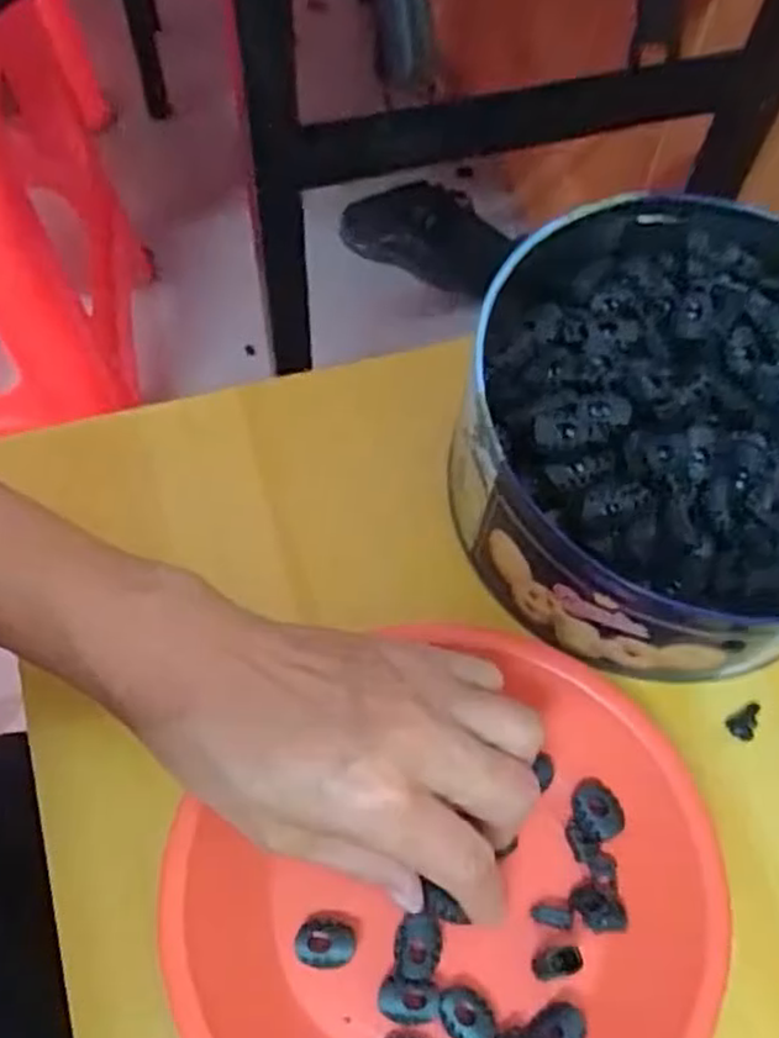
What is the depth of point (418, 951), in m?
0.309
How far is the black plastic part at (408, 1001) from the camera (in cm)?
30.2
